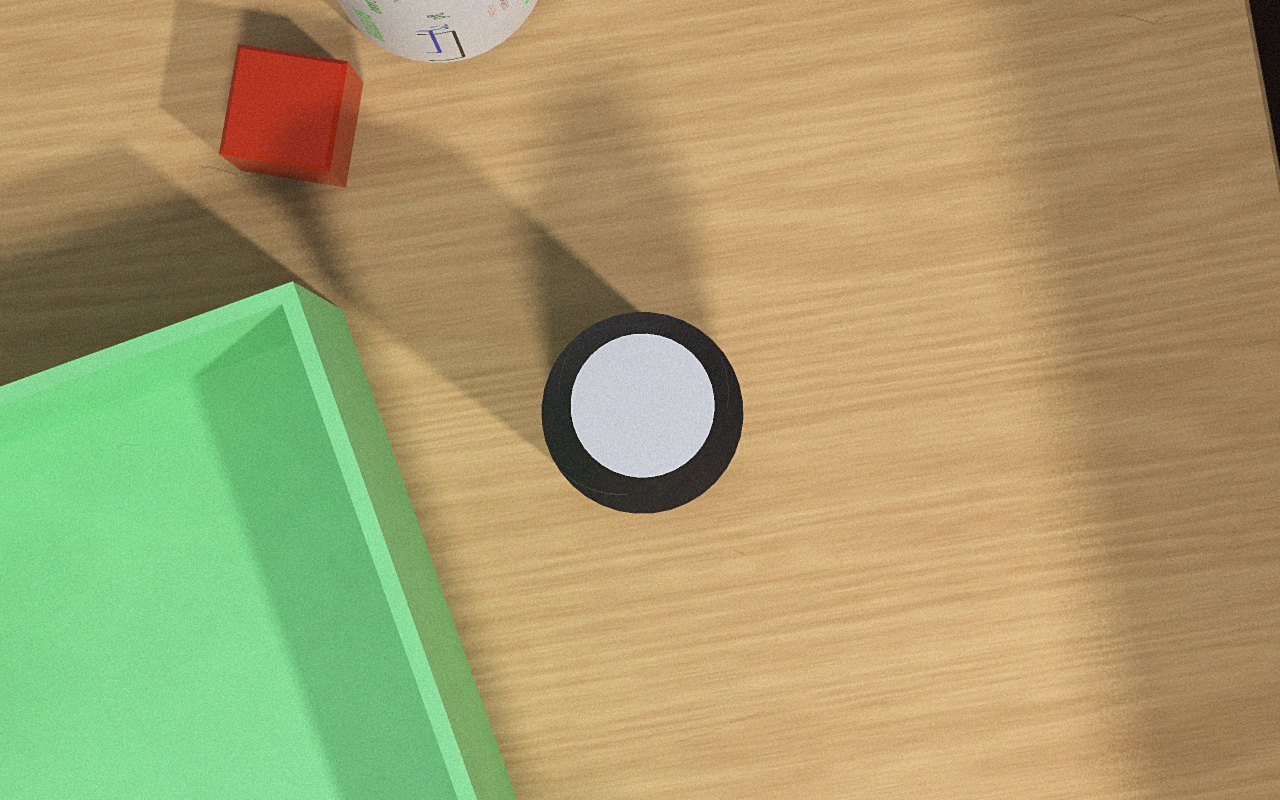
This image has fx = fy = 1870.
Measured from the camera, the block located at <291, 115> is 50 cm away.
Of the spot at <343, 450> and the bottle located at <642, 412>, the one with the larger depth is the spot at <343, 450>.
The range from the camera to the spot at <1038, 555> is 52 cm.
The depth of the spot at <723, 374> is 42 cm.
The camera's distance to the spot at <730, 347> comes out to 52 cm.
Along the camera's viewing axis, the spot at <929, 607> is 52 cm out.
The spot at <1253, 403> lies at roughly 52 cm from the camera.
